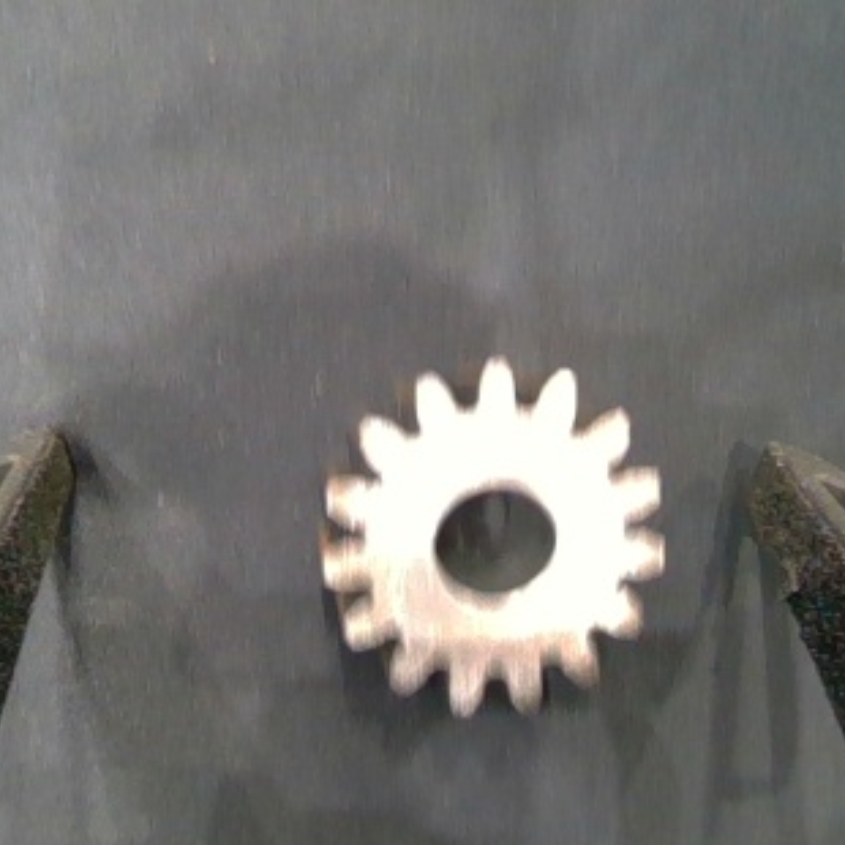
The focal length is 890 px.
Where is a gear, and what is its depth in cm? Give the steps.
Location: (481, 636)
Edges: (481, 381), (501, 677)
Apparent span = √((501 − 481)² + (677 − 381)²) = 297 px
Real span ≈ 4.3 cm
Distance from the camera = focal length × real span / apparent span = 890 × 4.3 / 297 = 12.9 cm
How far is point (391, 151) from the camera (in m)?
0.12
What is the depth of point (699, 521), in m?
0.14
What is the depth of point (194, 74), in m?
0.12
